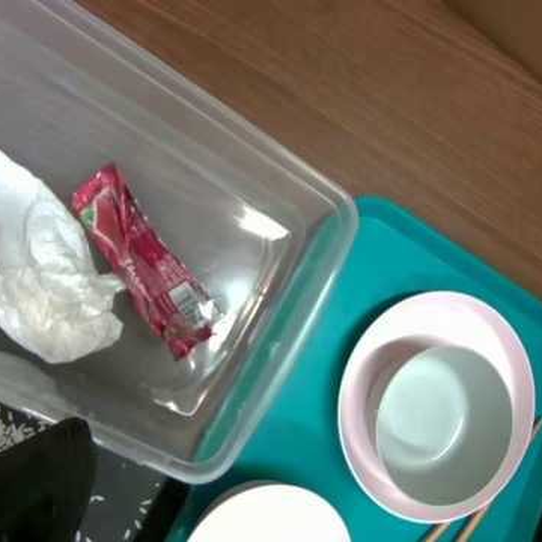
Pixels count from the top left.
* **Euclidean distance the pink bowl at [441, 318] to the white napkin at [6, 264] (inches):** 12.5
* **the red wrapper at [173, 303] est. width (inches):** 1.4
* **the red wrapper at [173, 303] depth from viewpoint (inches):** 13.3
